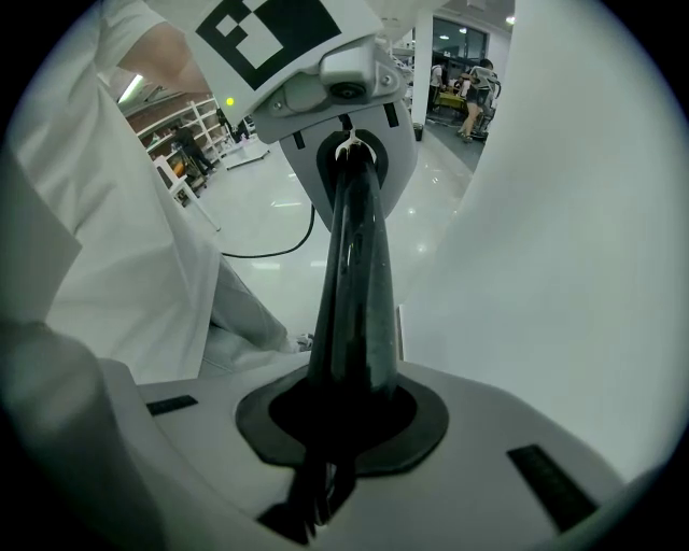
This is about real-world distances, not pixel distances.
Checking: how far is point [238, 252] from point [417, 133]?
Around 3738 millimetres.
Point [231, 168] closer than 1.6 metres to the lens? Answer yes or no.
No.
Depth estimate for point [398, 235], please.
Around 1382 millimetres.
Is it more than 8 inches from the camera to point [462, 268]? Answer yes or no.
Yes.
